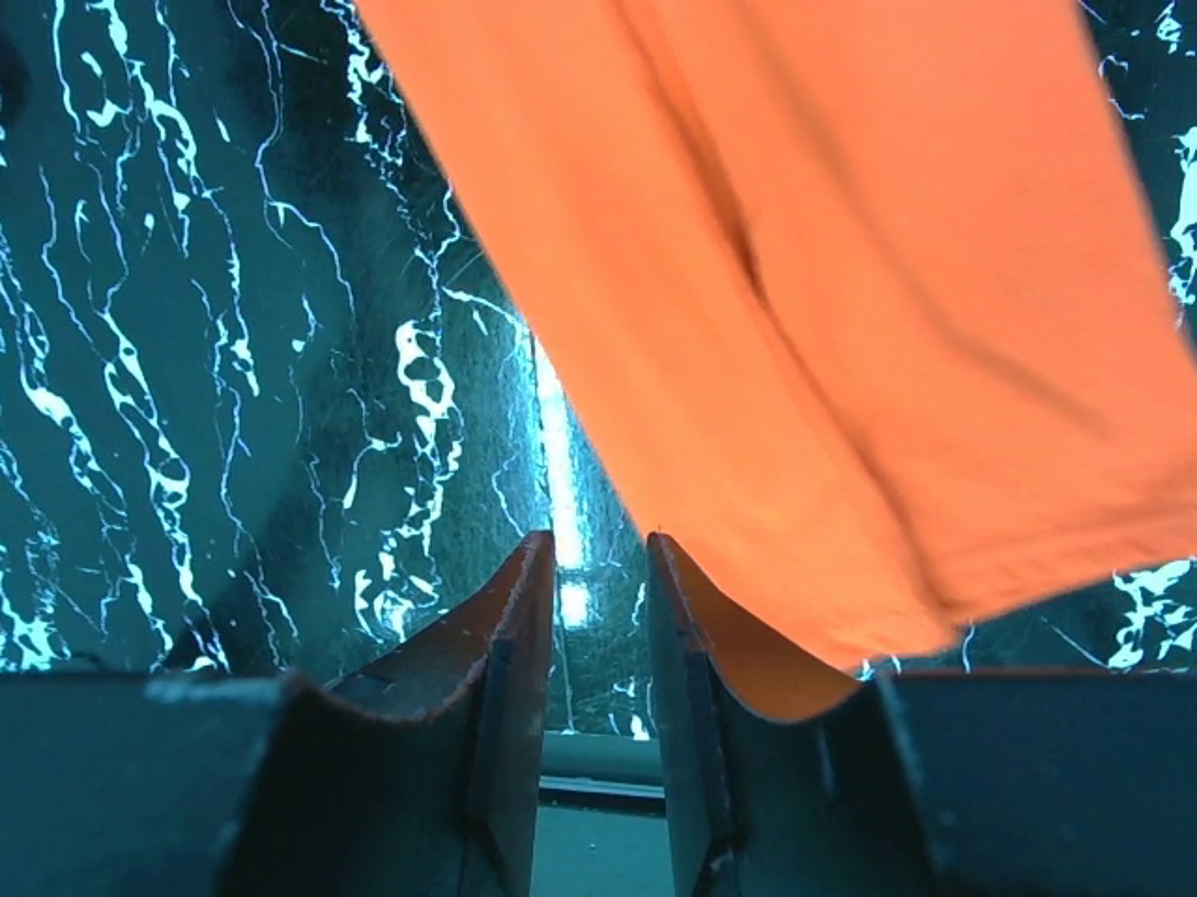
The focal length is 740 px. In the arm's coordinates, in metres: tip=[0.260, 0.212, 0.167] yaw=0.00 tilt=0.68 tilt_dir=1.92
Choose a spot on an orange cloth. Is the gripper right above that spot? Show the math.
Orange cloth: at (825, 253)
Spot straight below the gripper: (702, 418)
Offset right in the picture: about 0.043 m
Offset up in the picture: about 0.062 m
Picture right, in the arm's axes = (cos(yaw), sin(yaw)) = (cos(0.00), sin(0.00)) = (1.000, 0.000)
Picture up, in the arm's axes = (-sin(yaw), cos(yaw)) = (0.000, 1.000)
Move = offset right * picture right + offset up * picture up = 0.043 * (1.000, 0.000) + 0.062 * (0.000, 1.000) = (0.043, 0.062) m
New position = tip + move = (0.260, 0.212) + (0.043, 0.062) = (0.303, 0.274) m
Length of the move = sqrt(0.043^2 + 0.062^2) = 0.075 m
Lined up (within 0.02 m)? 0.075 >= 0.02, so no
